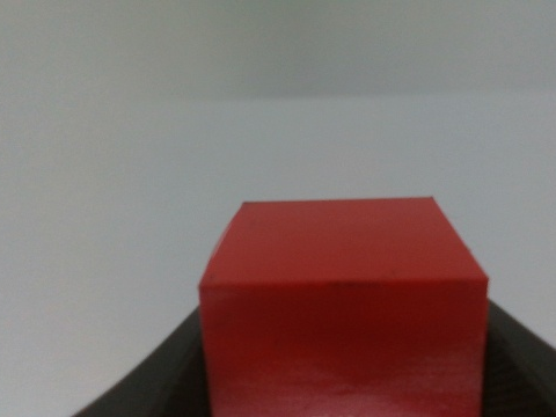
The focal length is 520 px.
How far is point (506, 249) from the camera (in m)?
0.216
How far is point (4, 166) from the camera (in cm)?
21.5
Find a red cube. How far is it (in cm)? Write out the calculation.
Position in the image: (345, 302)
Edge pixels: (200, 307), (487, 307)
Apparent span = 487 - 200 = 287 px
True span ≈ 5.4 cm
Distance from the camera = focal length × true span / apparent span = 520 × 5.4 / 287 = 9.8 cm
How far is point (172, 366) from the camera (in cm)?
9.3
